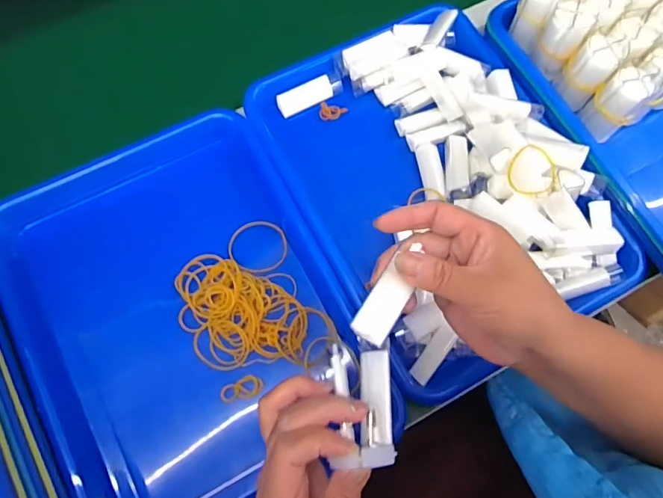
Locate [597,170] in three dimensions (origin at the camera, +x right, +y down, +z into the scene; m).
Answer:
(0.240, -0.070, 0.414)

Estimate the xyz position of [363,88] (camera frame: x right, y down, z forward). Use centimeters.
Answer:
(3.2, -16.1, 46.1)

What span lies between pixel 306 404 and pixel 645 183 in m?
0.389

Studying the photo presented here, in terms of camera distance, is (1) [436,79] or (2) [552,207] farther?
(1) [436,79]

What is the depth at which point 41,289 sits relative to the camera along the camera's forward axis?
1.295 feet

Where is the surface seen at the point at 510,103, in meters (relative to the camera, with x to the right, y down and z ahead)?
(0.164, -0.133, 0.420)

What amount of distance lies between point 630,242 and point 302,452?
345 mm

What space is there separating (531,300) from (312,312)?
7.38 inches

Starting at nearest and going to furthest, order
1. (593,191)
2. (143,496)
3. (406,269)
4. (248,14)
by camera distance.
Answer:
1. (406,269)
2. (143,496)
3. (593,191)
4. (248,14)

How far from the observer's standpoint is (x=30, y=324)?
0.374 m

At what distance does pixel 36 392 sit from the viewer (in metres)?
0.353

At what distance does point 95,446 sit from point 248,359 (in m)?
0.133

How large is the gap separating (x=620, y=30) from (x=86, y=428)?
558 millimetres

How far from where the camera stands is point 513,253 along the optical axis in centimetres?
27.7

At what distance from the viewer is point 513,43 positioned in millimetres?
442

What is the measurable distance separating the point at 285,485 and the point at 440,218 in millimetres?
179

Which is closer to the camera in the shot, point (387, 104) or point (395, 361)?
point (395, 361)

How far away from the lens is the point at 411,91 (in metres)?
0.454

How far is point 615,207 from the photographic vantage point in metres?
0.410

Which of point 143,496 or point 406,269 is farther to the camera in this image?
point 143,496

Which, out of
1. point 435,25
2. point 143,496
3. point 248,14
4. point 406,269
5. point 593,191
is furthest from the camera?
point 248,14

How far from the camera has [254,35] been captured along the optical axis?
0.735 metres

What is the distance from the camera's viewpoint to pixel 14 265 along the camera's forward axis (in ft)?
1.269
